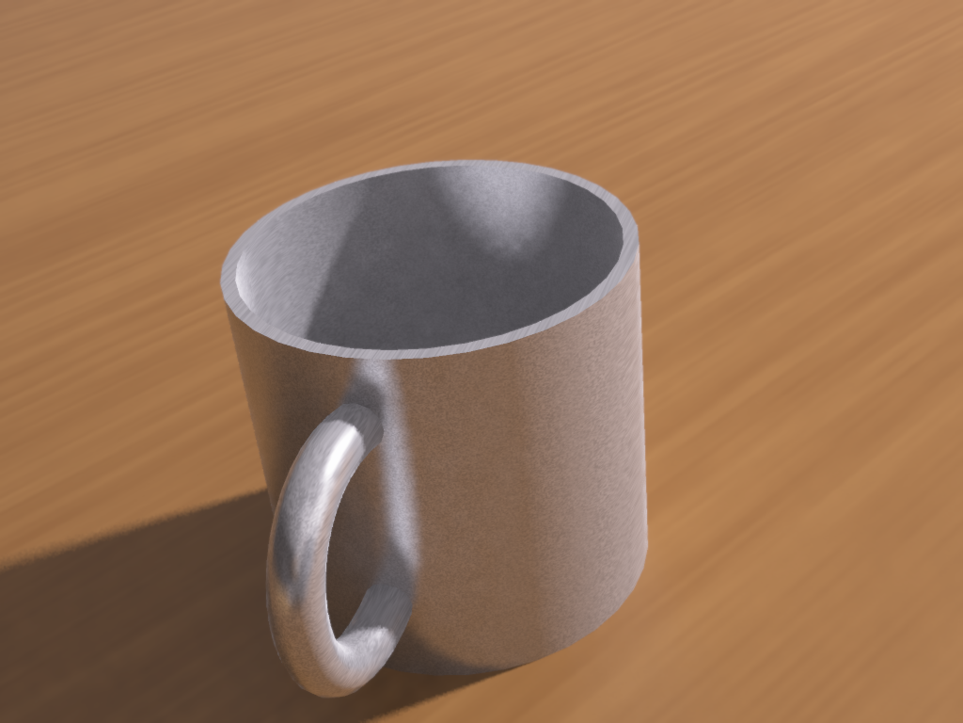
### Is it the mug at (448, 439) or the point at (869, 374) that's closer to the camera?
mug at (448, 439)

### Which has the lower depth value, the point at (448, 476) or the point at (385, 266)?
point at (448, 476)

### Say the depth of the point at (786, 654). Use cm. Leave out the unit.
26.1

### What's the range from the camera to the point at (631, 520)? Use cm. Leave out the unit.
27.1

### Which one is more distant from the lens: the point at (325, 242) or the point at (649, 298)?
point at (649, 298)

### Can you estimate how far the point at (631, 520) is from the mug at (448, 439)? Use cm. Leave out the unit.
5.7

